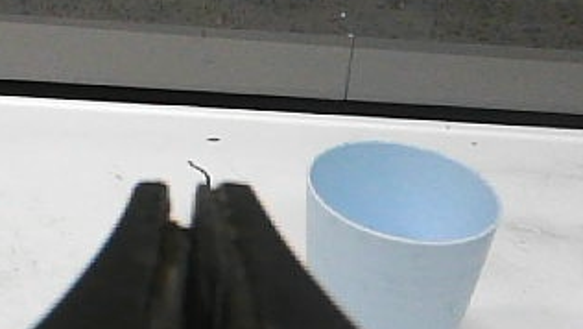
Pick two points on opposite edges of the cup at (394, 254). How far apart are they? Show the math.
Actual size ≈ 6.6 cm
Edges: (307, 220), (474, 285)
Size in pixels = √((474 - 307)² + (285 - 220)²) = 179 px
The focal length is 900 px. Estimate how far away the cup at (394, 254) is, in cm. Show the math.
Distance from the camera = focal length × actual size / size in pixels = 900 × 6.6 / 179 = 33.2 cm
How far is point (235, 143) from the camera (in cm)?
55.4
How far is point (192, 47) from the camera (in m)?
0.587
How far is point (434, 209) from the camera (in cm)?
39.0
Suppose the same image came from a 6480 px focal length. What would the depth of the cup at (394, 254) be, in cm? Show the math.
Distance from the camera = focal length × actual size / size in pixels = 6480 × 6.6 / 179 = 238.9 cm
